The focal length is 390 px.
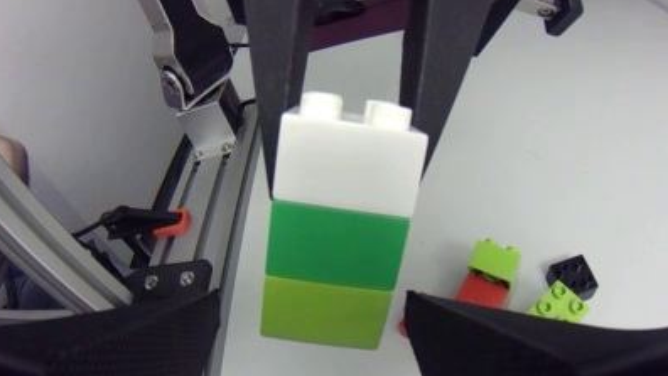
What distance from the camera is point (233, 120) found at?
0.443 metres

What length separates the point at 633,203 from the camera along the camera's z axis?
284 mm

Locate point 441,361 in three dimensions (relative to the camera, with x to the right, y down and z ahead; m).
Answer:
(0.028, 0.044, 0.088)

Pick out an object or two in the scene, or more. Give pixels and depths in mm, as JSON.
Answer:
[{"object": "lime-green brick", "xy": [331, 311], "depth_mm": 90}, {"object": "mid-green brick", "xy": [333, 243], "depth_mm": 86}]

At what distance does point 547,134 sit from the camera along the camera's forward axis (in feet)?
1.237

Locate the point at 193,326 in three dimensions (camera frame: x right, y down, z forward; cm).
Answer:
(-3.9, 3.8, 9.6)

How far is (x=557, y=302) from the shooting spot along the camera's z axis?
0.204m

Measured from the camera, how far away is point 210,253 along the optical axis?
32.7 cm

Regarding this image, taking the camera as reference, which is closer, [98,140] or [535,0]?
[535,0]

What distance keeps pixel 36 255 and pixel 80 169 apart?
1374 mm

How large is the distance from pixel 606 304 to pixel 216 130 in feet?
1.414

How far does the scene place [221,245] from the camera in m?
0.338

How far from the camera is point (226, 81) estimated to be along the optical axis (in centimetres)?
44.3

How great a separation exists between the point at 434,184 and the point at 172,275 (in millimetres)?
258

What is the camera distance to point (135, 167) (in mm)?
1592

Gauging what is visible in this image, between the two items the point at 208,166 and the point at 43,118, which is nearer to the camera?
the point at 208,166

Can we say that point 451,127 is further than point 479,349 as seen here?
Yes

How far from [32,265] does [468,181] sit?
361mm
